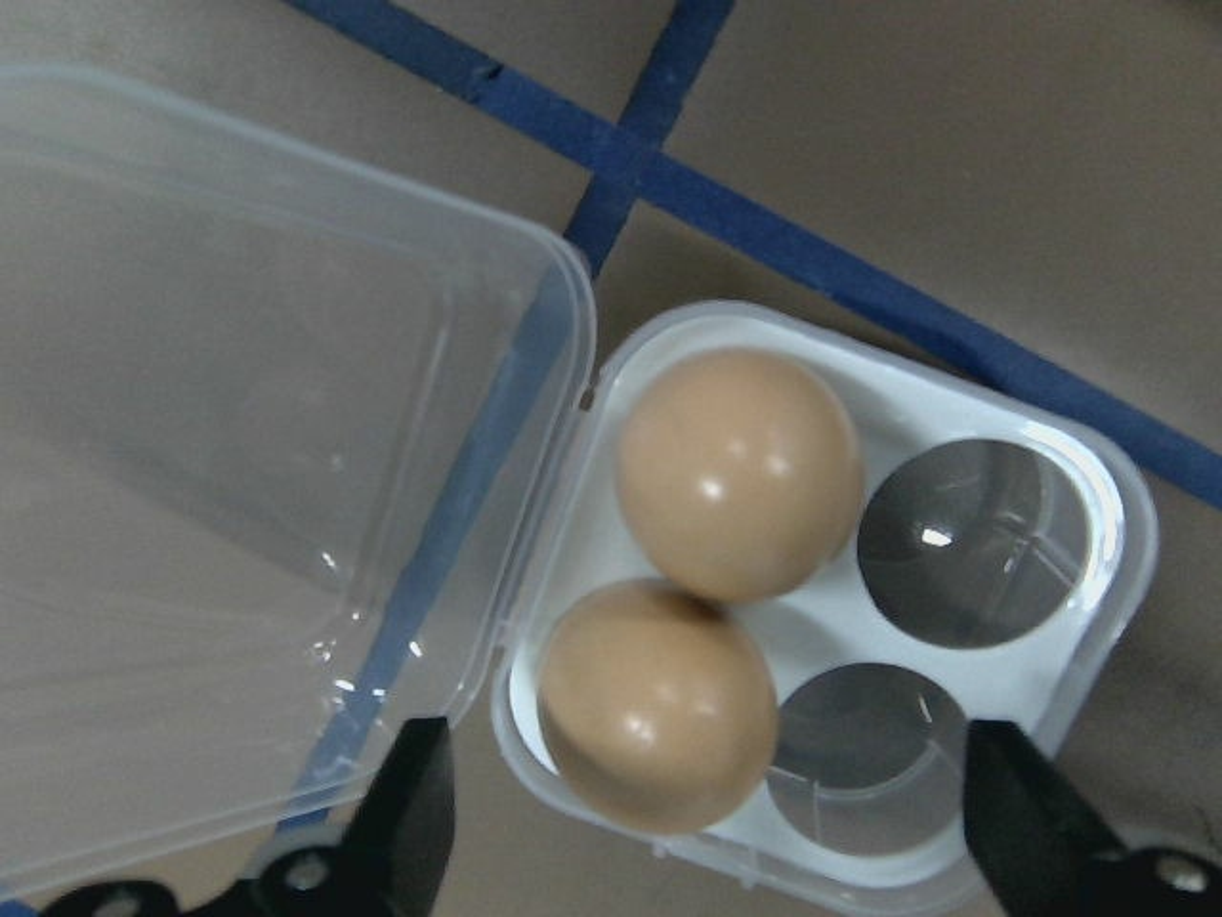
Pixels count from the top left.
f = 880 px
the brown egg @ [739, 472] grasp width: 3.9 centimeters
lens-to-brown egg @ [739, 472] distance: 13.5 centimeters
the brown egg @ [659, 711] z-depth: 14.3 centimeters
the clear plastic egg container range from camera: 17.7 centimeters
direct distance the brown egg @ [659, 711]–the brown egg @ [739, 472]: 4.2 centimeters
